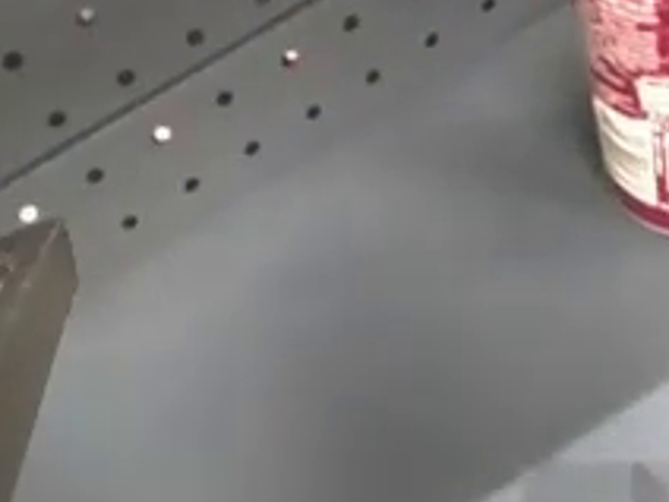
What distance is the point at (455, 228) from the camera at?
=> 0.336 m
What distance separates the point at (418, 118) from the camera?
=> 0.368 m
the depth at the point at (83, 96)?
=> 0.322 m
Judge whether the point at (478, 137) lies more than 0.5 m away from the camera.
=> nope
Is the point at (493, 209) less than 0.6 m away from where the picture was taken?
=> yep
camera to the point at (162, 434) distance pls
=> 0.322 m
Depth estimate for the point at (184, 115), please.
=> 0.341 m
